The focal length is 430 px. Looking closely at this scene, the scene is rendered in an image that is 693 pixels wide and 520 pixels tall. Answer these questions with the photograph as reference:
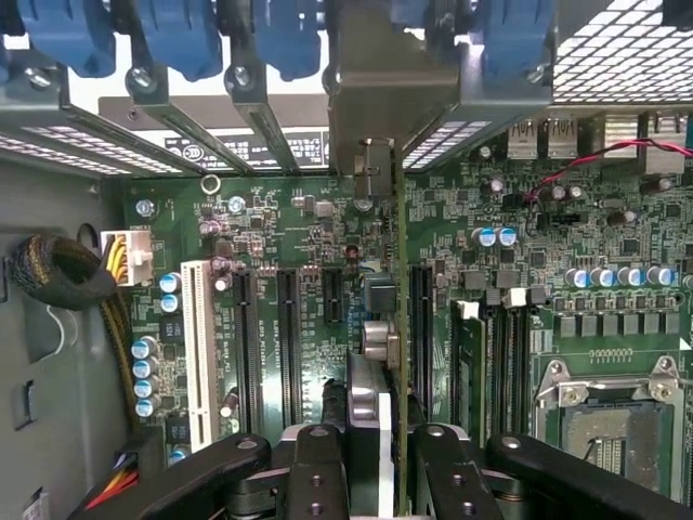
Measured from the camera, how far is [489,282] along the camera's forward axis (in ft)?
0.665

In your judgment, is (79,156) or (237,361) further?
(237,361)

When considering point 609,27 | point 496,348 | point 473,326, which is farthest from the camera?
point 496,348

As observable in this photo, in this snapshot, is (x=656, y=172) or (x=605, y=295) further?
(x=605, y=295)

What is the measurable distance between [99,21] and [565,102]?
0.155m

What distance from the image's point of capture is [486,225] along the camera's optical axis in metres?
0.201

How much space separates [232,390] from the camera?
20.0 centimetres

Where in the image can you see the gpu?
(396,325)

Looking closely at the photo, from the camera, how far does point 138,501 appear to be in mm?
77

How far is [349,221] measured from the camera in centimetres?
19.8

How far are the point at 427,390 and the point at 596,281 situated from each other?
0.095m

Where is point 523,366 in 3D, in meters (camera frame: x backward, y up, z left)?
(-0.203, -0.049, -0.085)

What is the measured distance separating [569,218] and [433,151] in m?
0.087

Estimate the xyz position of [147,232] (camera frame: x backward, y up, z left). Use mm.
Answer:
(-191, 15, 89)

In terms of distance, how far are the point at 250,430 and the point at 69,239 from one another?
11.4cm

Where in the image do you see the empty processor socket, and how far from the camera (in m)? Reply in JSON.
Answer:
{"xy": [612, 416], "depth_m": 0.208}

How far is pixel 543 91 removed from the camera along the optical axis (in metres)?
0.090

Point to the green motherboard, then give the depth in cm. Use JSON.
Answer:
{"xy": [540, 272], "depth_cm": 20.3}

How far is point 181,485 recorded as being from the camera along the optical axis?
82mm

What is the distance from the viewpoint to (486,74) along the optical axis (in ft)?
0.283
